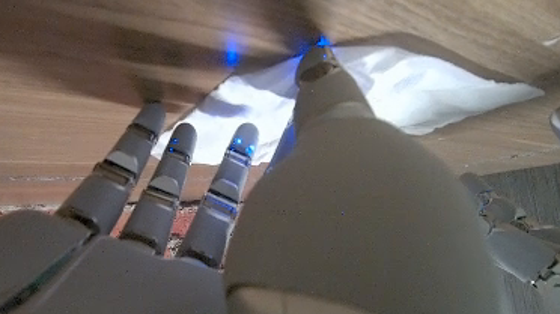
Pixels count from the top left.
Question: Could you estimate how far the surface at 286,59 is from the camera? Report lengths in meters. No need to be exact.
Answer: 0.15 meters.

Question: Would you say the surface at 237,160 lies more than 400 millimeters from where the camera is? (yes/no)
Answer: No.

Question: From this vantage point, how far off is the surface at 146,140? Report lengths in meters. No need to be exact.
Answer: 0.13 meters.

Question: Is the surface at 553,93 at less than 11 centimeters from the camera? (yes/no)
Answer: No.

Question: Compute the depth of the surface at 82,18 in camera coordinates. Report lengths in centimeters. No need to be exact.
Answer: 10 centimeters.

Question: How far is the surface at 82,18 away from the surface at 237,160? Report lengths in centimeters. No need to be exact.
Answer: 8 centimeters.

